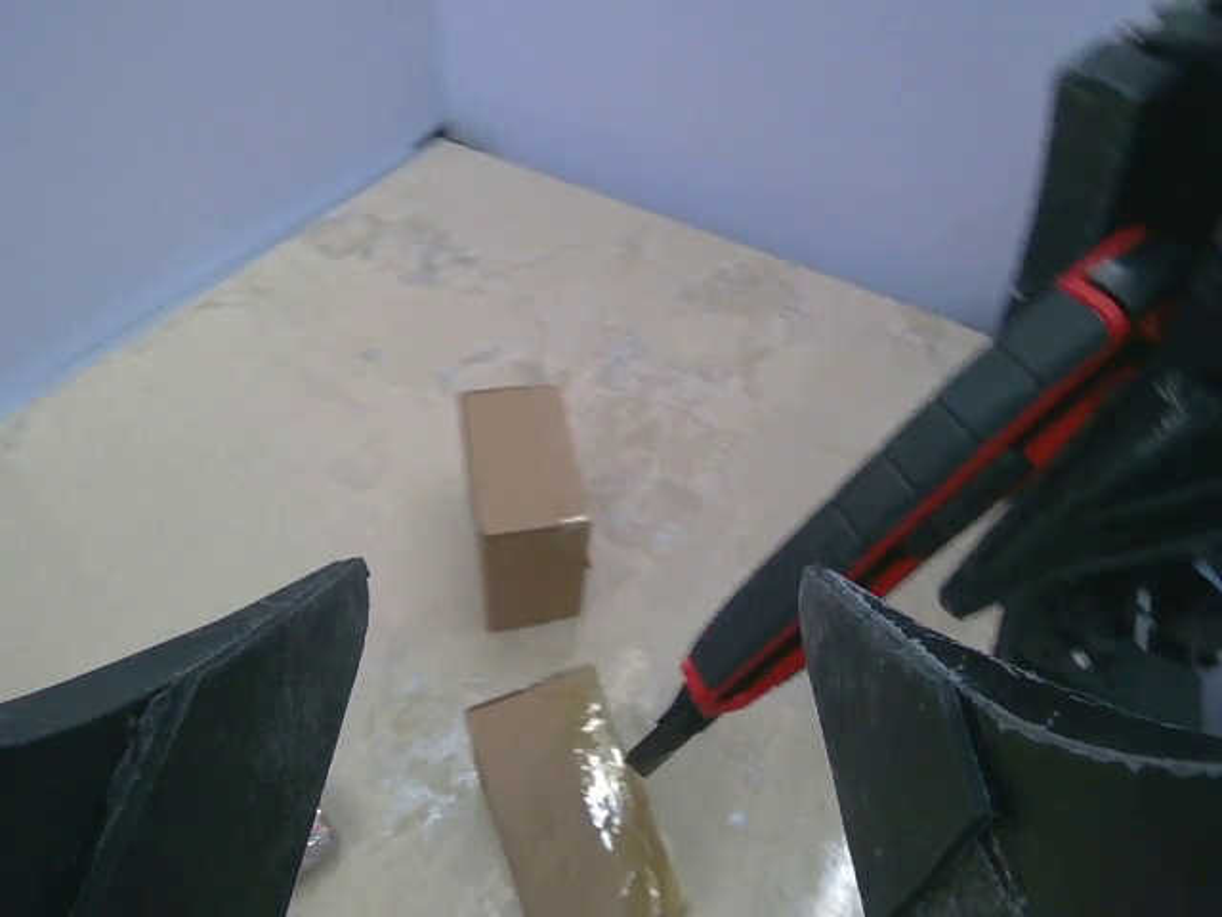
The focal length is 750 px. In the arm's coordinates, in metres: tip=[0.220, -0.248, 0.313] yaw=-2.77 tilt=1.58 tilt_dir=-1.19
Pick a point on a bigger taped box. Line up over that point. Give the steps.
Bigger taped box: at (566, 801)
Spot straight below the gripper: (580, 859)
Gap right in the picture ~ -0.007 m
Gap up in the picture ~ 0.022 m
Picture right, in the arm's axes = (cos(yaw), sin(yaw)) = (cos(-2.77), sin(-2.77)) = (-0.932, -0.363)
Picture up, in the arm's axes = (-sin(yaw), cos(yaw)) = (0.363, -0.932)
Move = gap right * picture right + gap up * picture up = -0.007 * (-0.932, -0.363) + 0.022 * (0.363, -0.932) = (0.015, -0.018) m
New position = tip + move = (0.220, -0.248) + (0.015, -0.018) = (0.235, -0.266) m
Distance to move = sqrt(0.015**2 + (-0.018)**2) = 0.023 m
Lined up before moving (within 0.02 m)? 0.023 >= 0.02, so no
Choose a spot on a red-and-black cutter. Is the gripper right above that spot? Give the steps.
Red-and-black cutter: at (999, 421)
Spot straight below the gripper: (580, 859)
Gap right in the picture ~ 0.088 m
Gap up in the picture ~ 0.030 m
Picture right, in the arm's axes = (cos(yaw), sin(yaw)) = (cos(-2.77), sin(-2.77)) = (-0.932, -0.363)
Picture up, in the arm's axes = (-sin(yaw), cos(yaw)) = (0.363, -0.932)
Move = gap right * picture right + gap up * picture up = 0.088 * (-0.932, -0.363) + 0.030 * (0.363, -0.932) = (-0.071, -0.060) m
New position = tip + move = (0.220, -0.248) + (-0.071, -0.060) = (0.149, -0.308) m
Distance to move = sqrt((-0.071)**2 + (-0.060)**2) = 0.093 m
Lined up (within 0.02 m)? 0.093 >= 0.02, so no
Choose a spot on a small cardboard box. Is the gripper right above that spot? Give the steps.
Small cardboard box: at (524, 478)
Spot straight below the gripper: (580, 859)
Gap right in the picture ~ -0.038 m
Gap up in the picture ~ 0.195 m
Picture right, in the arm's axes = (cos(yaw), sin(yaw)) = (cos(-2.77), sin(-2.77)) = (-0.932, -0.363)
Picture up, in the arm's axes = (-sin(yaw), cos(yaw)) = (0.363, -0.932)
Move = gap right * picture right + gap up * picture up = -0.038 * (-0.932, -0.363) + 0.195 * (0.363, -0.932) = (0.106, -0.168) m
New position = tip + move = (0.220, -0.248) + (0.106, -0.168) = (0.326, -0.416) m
Distance to move = sqrt(0.106**2 + (-0.168)**2) = 0.199 m
Lined up (within 0.02 m)? 0.199 >= 0.02, so no
